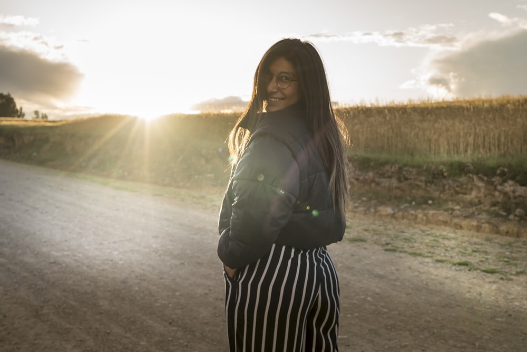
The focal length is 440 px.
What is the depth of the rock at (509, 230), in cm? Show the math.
Opposite edges: (496, 228), (520, 231)
Actual size ≈ 45.1 cm
Size in the image = √((520 − 496)² + (231 − 228)²) = 24 px
Depth = focal length × actual size / size in the image = 440 × 45.1 / 24 = 826.8 cm
